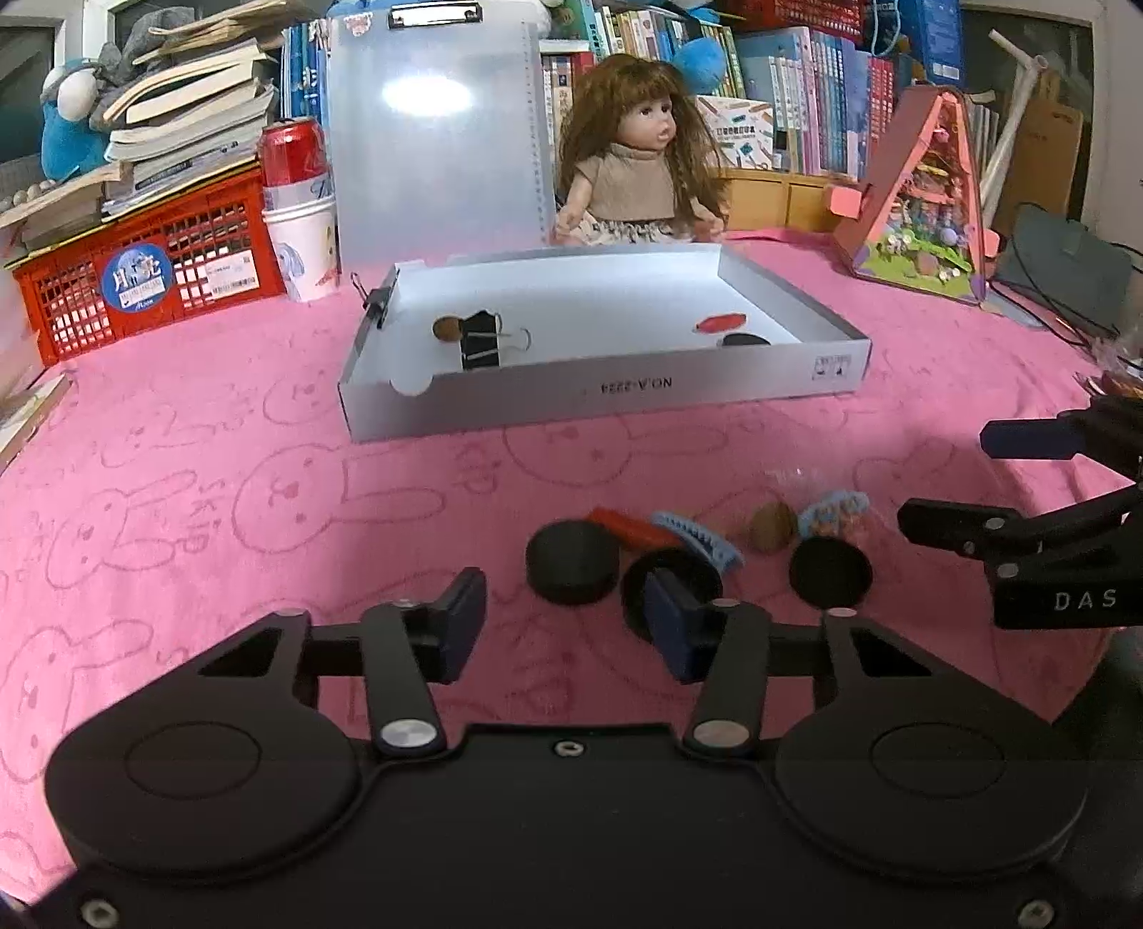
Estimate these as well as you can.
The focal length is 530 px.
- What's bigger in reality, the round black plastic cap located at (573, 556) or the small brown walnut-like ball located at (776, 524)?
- the round black plastic cap
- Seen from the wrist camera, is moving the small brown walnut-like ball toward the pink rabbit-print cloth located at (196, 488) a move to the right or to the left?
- left
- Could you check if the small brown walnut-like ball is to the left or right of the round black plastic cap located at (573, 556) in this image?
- right
